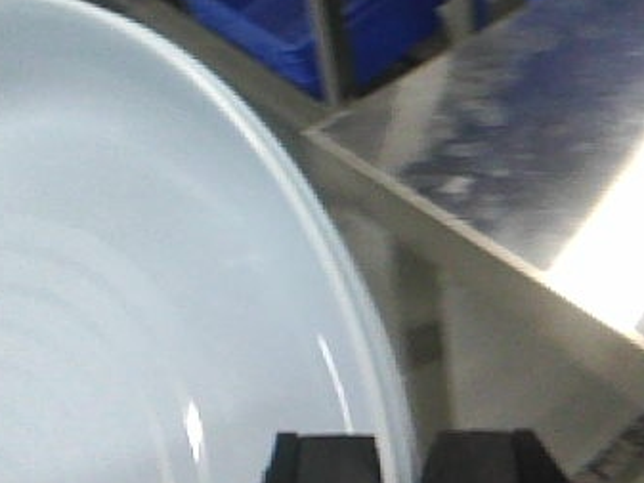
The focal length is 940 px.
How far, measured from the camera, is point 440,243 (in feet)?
1.68

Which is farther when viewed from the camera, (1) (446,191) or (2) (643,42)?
(2) (643,42)

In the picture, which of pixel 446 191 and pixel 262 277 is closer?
pixel 262 277

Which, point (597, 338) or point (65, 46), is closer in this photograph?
point (65, 46)

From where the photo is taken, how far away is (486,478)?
0.10 m

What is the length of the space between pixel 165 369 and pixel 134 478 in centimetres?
2.3

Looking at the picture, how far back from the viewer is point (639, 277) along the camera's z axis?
1.457ft

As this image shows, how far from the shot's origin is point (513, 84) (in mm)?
593

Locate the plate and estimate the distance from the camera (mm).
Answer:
[18, 392], 214 mm

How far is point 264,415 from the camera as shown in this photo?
0.19 meters

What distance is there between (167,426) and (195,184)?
51mm

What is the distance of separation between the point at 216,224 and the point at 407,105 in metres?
0.42

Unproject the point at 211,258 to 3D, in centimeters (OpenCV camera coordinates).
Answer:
(-2.2, 0.3, 19.5)

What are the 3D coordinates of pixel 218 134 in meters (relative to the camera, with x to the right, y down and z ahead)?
(-0.018, -0.019, 0.169)

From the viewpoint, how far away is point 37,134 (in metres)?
0.21

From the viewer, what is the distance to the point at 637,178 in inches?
19.65

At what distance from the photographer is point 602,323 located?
0.43 m

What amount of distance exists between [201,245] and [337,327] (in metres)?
0.05
